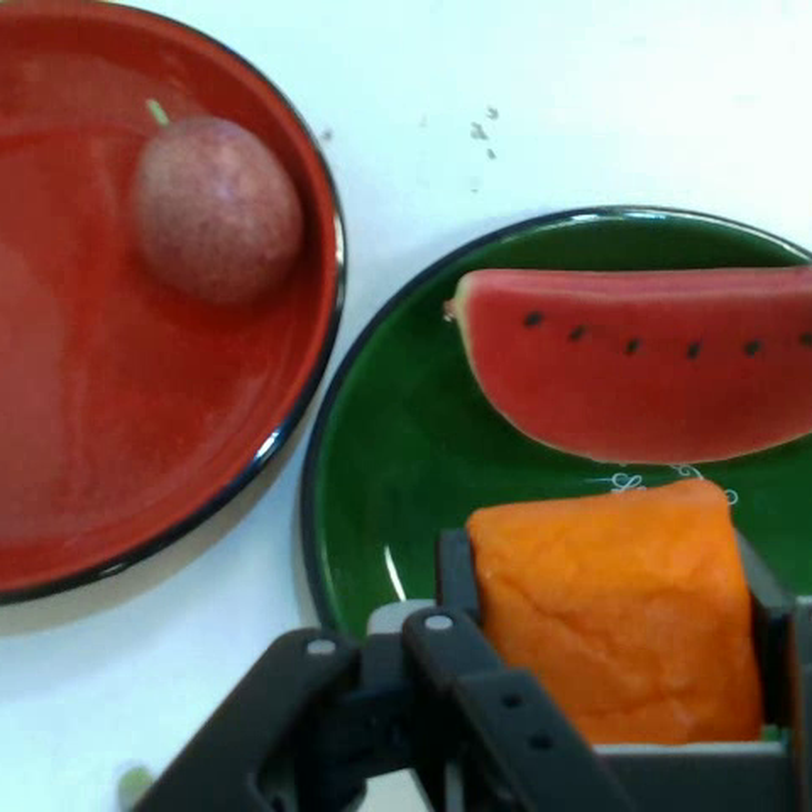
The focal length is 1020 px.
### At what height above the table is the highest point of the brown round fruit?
Around 63 millimetres.

